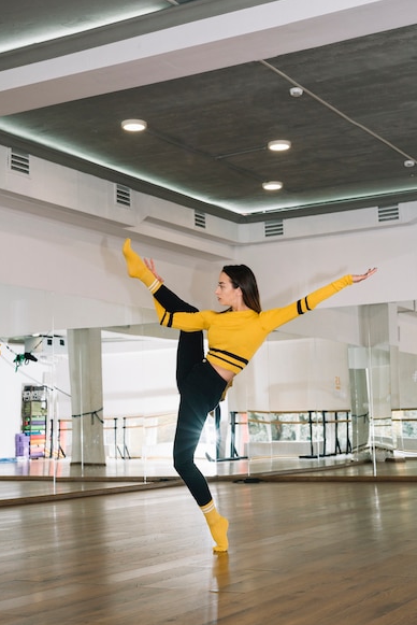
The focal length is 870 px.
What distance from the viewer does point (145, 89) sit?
21.6 ft

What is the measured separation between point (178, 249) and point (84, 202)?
2.10 m

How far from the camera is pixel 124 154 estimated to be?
8269mm

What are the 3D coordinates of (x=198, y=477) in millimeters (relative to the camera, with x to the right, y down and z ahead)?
(-50, 809, 4265)

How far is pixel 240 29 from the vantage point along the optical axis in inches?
191

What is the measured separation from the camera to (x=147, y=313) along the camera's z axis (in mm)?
9926

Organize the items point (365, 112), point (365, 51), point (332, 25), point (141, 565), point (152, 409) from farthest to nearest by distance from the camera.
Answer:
point (152, 409) → point (365, 112) → point (365, 51) → point (332, 25) → point (141, 565)

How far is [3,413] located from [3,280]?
121 cm

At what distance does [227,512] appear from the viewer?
645 cm

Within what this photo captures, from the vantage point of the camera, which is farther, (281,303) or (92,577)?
(281,303)

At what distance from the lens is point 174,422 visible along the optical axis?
33.4 feet

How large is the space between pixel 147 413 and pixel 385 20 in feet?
19.9

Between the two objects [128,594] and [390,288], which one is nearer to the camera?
[128,594]

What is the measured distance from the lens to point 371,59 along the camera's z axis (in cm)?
613

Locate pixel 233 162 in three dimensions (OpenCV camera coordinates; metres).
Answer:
(0.25, -1.49, 8.65)

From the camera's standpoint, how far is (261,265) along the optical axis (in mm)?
10859

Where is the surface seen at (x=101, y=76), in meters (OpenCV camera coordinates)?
(-0.66, -1.45, 5.36)

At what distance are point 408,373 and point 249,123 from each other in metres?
3.97

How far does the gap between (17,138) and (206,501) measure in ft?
14.5

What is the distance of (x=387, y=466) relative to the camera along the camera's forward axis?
32.8 ft

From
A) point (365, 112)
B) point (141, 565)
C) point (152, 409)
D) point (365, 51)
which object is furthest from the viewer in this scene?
point (152, 409)

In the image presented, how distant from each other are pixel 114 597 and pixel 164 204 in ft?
22.2

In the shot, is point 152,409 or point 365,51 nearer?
point 365,51
